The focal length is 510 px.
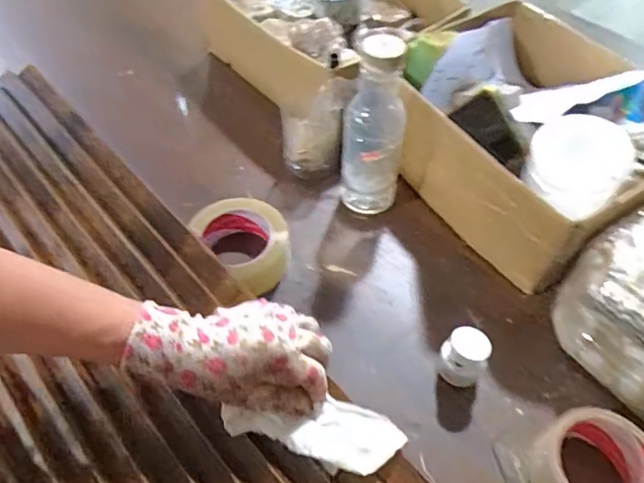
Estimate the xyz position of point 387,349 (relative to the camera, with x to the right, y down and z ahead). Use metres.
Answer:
(0.067, 0.110, 0.524)

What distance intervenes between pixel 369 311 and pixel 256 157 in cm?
31.5

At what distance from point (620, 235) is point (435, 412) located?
9.31 inches

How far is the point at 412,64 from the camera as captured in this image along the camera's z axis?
0.636 meters

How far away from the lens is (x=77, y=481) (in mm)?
384

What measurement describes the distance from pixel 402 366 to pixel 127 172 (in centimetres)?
37.2

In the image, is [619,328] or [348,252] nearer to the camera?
[619,328]

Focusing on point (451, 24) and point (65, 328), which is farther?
point (451, 24)

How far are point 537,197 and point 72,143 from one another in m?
0.527

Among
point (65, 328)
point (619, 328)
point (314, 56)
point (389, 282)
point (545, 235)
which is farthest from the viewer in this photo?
point (314, 56)

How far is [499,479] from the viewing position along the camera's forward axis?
447 millimetres

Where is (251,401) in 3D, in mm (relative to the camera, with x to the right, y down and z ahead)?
(-53, 122, 392)

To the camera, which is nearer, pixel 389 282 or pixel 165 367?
pixel 165 367

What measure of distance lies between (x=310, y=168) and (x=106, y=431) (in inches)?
15.11

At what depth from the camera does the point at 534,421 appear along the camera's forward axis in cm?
47.0

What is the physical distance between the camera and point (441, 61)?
606 mm

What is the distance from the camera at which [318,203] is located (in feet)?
2.094

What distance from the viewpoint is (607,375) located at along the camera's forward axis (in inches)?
18.33

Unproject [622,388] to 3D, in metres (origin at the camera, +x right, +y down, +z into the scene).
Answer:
(0.269, 0.132, 0.461)

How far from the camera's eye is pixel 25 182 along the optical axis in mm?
567

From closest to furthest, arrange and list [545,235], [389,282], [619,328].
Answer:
1. [619,328]
2. [545,235]
3. [389,282]

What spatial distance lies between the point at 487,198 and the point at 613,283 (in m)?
0.159

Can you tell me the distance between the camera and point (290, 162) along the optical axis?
25.77 inches
